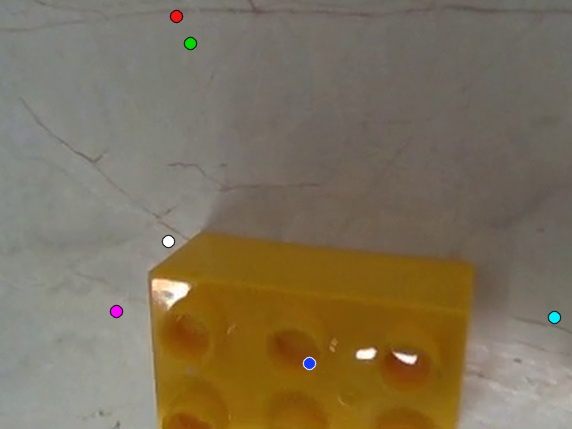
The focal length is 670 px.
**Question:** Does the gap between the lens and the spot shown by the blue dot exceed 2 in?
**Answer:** Yes

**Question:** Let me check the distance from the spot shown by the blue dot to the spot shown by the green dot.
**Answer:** Around 2.1 in

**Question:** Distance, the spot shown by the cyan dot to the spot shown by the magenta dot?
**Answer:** Around 3.1 in

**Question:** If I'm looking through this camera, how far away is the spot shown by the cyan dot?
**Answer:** Around 4.1 in

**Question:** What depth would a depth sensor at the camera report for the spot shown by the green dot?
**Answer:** Around 4.3 in

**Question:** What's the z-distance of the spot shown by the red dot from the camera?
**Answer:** Around 4.3 in

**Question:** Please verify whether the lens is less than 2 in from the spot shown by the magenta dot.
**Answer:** No

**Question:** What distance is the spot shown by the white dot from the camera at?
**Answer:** Around 4.8 in

